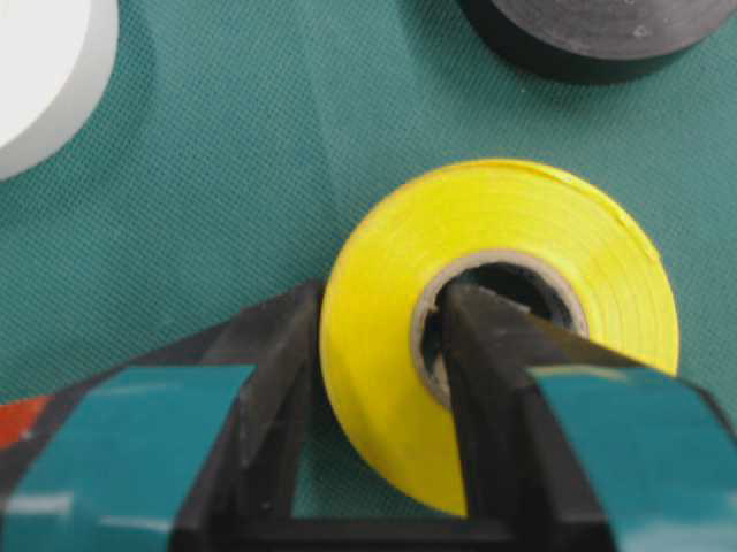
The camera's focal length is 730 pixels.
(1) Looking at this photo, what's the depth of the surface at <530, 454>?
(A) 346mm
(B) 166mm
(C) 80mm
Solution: (C)
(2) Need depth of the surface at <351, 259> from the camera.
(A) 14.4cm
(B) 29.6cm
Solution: (A)
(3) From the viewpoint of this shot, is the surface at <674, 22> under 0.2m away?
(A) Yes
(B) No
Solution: (A)
